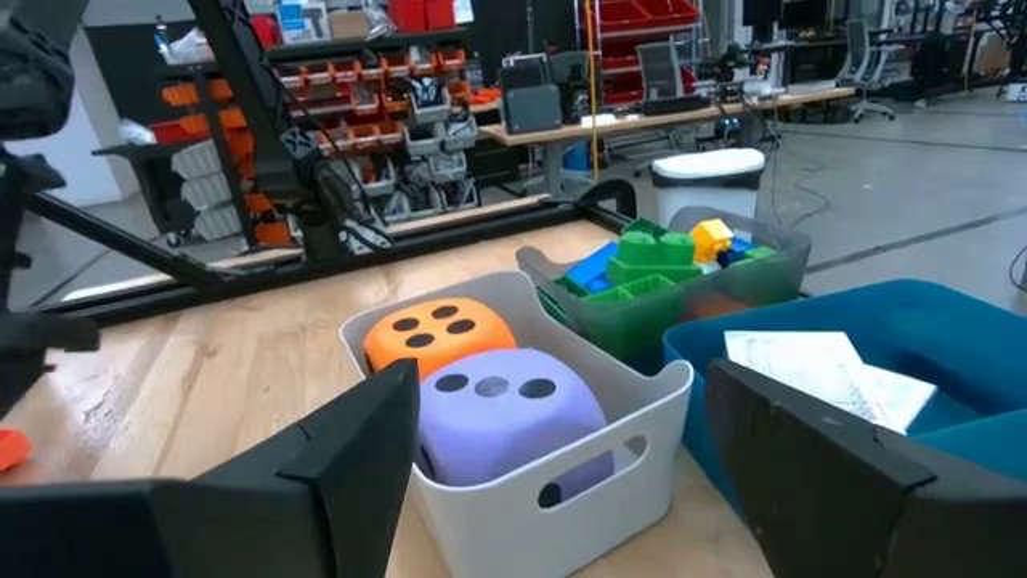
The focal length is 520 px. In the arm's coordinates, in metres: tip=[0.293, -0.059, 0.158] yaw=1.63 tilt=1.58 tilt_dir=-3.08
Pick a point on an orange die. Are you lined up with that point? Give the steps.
Orange die: pixel (443, 329)
Going straight down, the gripper lands: below the picture
Offset right in the picture ≈ -0.064 m
Offset up in the picture ≈ 0.185 m
Picture right, in the arm's axes = (cos(yaw), sin(yaw)) = (cos(1.63), sin(1.63)) = (-0.059, 0.998)
Picture up, in the arm's axes = (-sin(yaw), cos(yaw)) = (-0.998, -0.059)
Move = offset right × picture right + offset up × picture up = -0.064 × (-0.059, 0.998) + 0.185 × (-0.998, -0.059) = (-0.181, -0.075) m
Target = tip + move = (0.293, -0.059) + (-0.181, -0.075) = (0.112, -0.134) m
Distance to move = √((-0.181)² + (-0.075)²) = 0.196 m
Lined up (within 0.02 m)? 0.196 ≥ 0.02, so no
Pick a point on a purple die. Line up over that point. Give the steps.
Purple die: pixel (507, 402)
Going straight down, the gripper lands: below the picture
Offset right in the picture ≈ -0.025 m
Offset up in the picture ≈ 0.107 m
Picture right, in the arm's axes = (cos(yaw), sin(yaw)) = (cos(1.63), sin(1.63)) = (-0.059, 0.998)
Picture up, in the arm's axes = (-sin(yaw), cos(yaw)) = (-0.998, -0.059)
Move = offset right × picture right + offset up × picture up = -0.025 × (-0.059, 0.998) + 0.107 × (-0.998, -0.059) = (-0.105, -0.031) m
Target = tip + move = (0.293, -0.059) + (-0.105, -0.031) = (0.188, -0.090) m
Distance to move = √((-0.105)² + (-0.031)²) = 0.109 m
Lined up before the move (within 0.02 m)? 0.109 ≥ 0.02, so no
